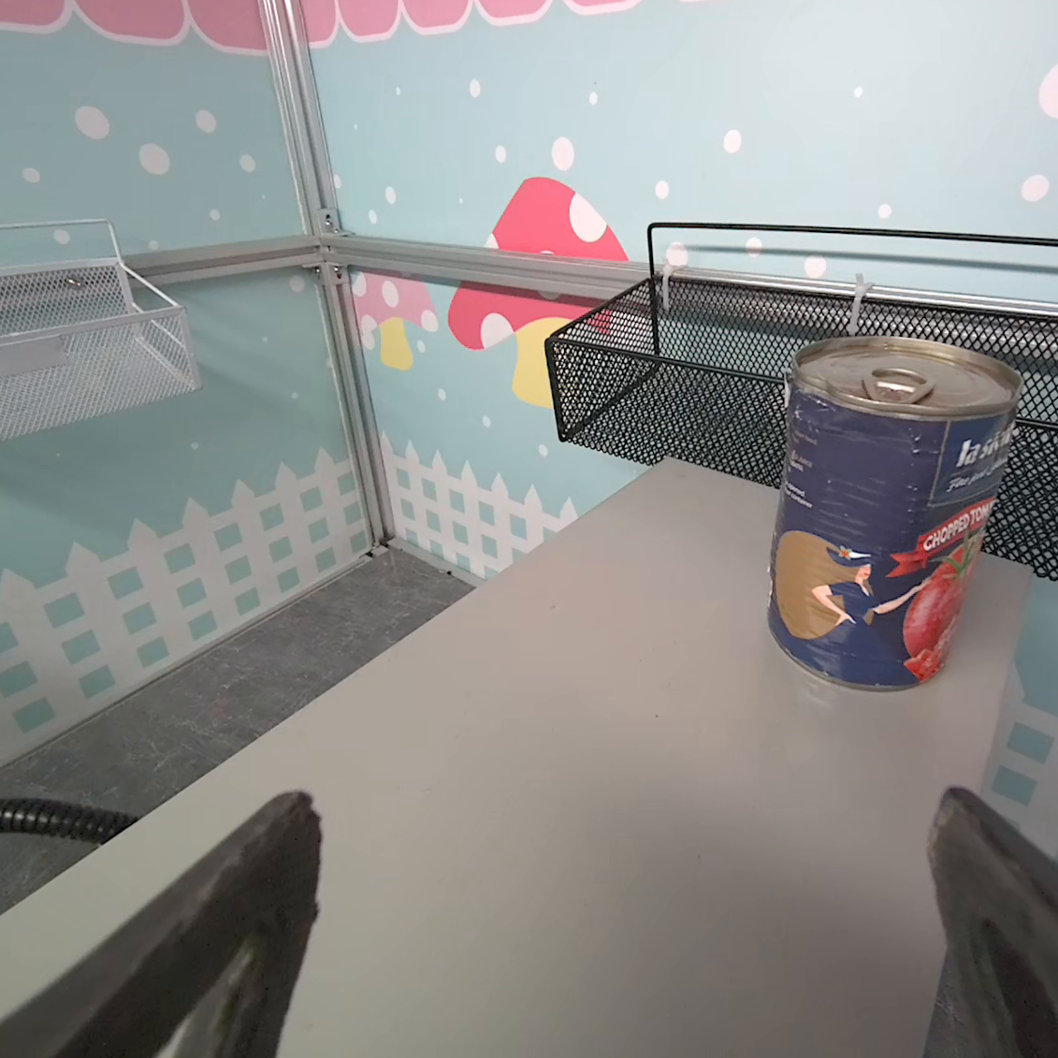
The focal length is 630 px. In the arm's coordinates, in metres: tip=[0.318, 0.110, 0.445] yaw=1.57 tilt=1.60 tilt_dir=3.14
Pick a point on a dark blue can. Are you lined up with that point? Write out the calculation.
Dark blue can: at (897, 406)
Spot straight below the gripper: below the picture
Gap right in the picture ≈ 0.086 m
Gap up in the picture ≈ 0.117 m
Picture right, in the arm's axes = (cos(yaw), sin(yaw)) = (cos(1.57), sin(1.57)) = (0.001, 1.000)
Picture up, in the arm's axes = (-sin(yaw), cos(yaw)) = (-1.000, 0.001)
Move = gap right × picture right + gap up × picture up = 0.086 × (0.001, 1.000) + 0.117 × (-1.000, 0.001) = (-0.117, 0.086) m
New position = tip + move = (0.318, 0.110) + (-0.117, 0.086) = (0.201, 0.196) m
Distance to move = √((-0.117)² + 0.086²) = 0.145 m
Lined up (within 0.02 m)? 0.145 ≥ 0.02, so no
